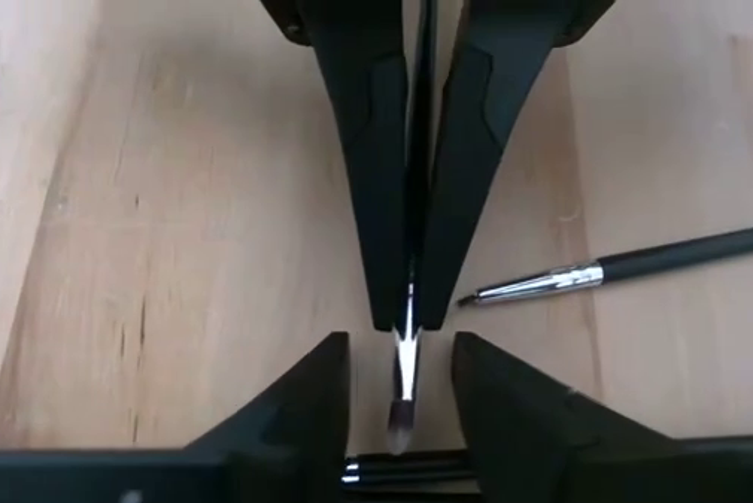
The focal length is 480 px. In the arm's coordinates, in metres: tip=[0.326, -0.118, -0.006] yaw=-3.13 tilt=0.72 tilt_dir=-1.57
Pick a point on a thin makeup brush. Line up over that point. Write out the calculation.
Thin makeup brush: pixel (404, 336)
Where the gripper would land: (404, 357)
Error right in the picture ≈ -0.001 m
Error up in the picture ≈ 0.002 m
Picture right, in the arm's axes = (cos(yaw), sin(yaw)) = (cos(-3.13), sin(-3.13)) = (-1.000, -0.012)
Picture up, in the arm's axes = (-sin(yaw), cos(yaw)) = (0.012, -1.000)
Move = error right × picture right + error up × picture up = -0.001 × (-1.000, -0.012) + 0.002 × (0.012, -1.000) = (0.001, -0.002) m
New position = tip + move = (0.326, -0.118) + (0.001, -0.002) = (0.327, -0.120) m
Distance to move = √(0.001² + (-0.002)²) = 0.002 m
Lined up already (within 0.02 m)? 0.002 < 0.02, so yes
